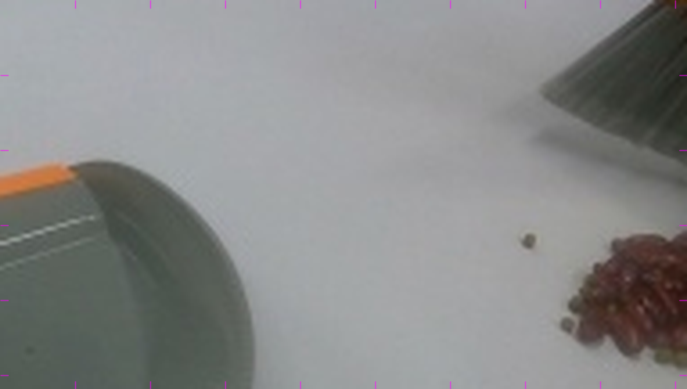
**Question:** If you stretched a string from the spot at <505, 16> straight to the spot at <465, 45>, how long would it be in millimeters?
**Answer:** 67

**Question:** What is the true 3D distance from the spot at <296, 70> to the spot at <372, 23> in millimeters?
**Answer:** 84

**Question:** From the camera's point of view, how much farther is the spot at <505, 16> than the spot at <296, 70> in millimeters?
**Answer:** 127

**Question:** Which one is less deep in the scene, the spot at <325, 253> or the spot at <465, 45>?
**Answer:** spot at <325, 253>

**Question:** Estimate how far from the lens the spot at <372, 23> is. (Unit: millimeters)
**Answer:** 429

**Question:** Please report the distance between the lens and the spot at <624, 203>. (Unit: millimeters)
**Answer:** 327

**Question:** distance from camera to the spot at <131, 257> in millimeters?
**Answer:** 217

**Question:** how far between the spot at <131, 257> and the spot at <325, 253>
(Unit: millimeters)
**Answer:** 65

